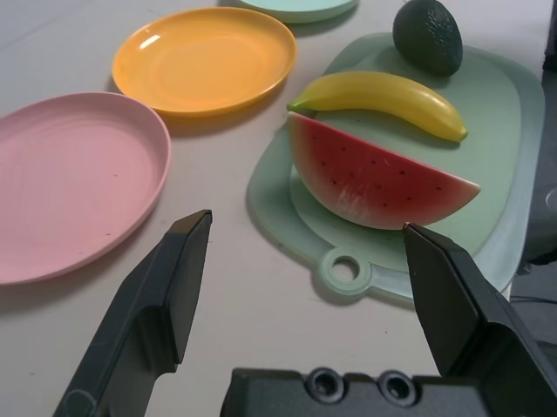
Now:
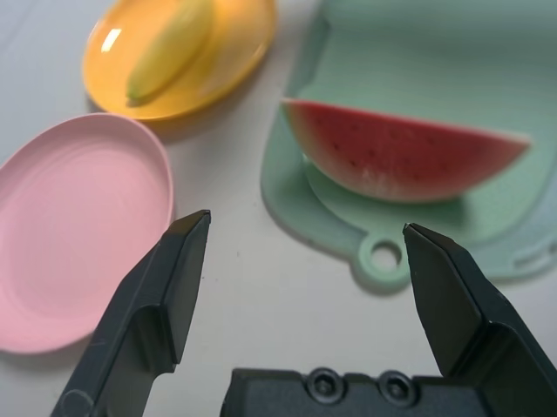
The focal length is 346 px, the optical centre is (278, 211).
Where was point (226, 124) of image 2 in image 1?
[229, 133]
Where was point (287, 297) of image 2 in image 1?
[247, 289]
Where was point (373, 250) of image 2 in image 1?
[335, 263]
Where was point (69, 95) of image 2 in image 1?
[90, 77]
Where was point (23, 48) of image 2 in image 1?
[60, 29]
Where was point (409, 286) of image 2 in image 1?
[360, 301]
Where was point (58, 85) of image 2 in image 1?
[83, 67]
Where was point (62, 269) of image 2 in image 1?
[34, 220]
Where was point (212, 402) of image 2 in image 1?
hidden
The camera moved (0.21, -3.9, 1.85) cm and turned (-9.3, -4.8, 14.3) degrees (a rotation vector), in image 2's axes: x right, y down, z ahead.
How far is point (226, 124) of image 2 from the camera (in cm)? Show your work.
In image 1: (229, 133)
Lens distortion: small
Corrected for the turn = (229, 133) rotated by (9.3, 4.8, -14.3) degrees = (231, 85)
Disparity in y = 85 − 124 = -39 px
Pixels from centre = 85 − 211 = -126 px
Depth = (focal length × move down − pixels from centre × move ahead) ÷ disparity = (346 × (-3.9) − (-126) × 1.85) ÷ (-39) = (-1349.4 − (-233.1)) ÷ (-39) = -1116.3 ÷ (-39) = 28.6 cm
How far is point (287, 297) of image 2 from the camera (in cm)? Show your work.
In image 1: (247, 289)
Lens distortion: small
Corrected for the turn = (247, 289) rotated by (9.3, 4.8, -14.3) degrees = (289, 234)
Disparity in y = 234 − 297 = -63 px
Pixels from centre = 234 − 211 = 23 px
Depth = (focal length × move down − pixels from centre × move ahead) ÷ disparity = (346 × (-3.9) − 23 × 1.85) ÷ (-63) = (-1349.4 − 42.55) ÷ (-63) = -1391.95 ÷ (-63) = 22.1 cm
